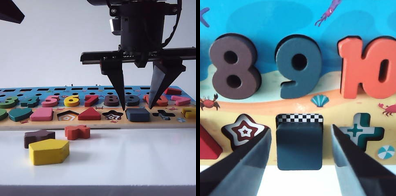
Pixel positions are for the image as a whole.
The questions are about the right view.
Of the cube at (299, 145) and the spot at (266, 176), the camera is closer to the cube at (299, 145).
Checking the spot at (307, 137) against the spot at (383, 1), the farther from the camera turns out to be the spot at (307, 137).
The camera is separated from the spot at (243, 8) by 117mm.
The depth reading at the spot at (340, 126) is 144mm.
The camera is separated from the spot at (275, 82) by 134mm.
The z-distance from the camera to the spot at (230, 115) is 145mm.
